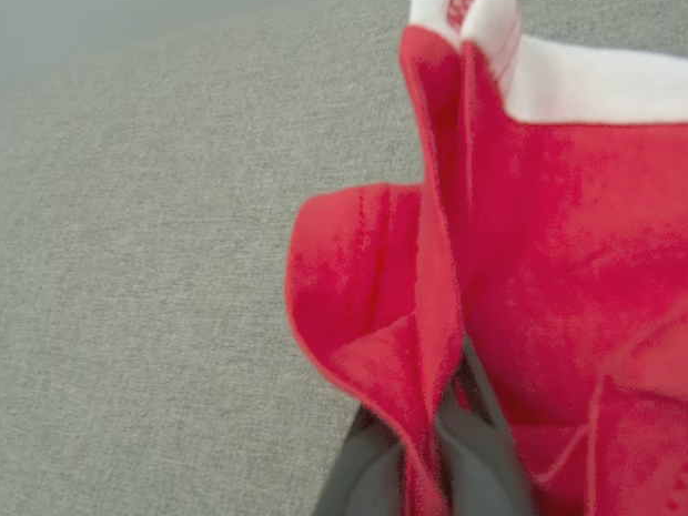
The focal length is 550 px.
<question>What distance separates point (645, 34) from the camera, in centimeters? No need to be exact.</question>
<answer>It's roughly 19 cm from the lens.</answer>
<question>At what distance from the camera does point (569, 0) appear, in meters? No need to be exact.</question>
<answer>0.22 m from the camera.</answer>
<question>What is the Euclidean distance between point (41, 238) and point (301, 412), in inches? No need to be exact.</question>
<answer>Around 7 in, point to point.</answer>
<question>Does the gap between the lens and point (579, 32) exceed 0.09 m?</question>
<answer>yes</answer>
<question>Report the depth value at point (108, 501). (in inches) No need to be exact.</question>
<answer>8 in.</answer>
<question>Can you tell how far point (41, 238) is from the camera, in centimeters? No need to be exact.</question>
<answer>Looks like 29 cm.</answer>
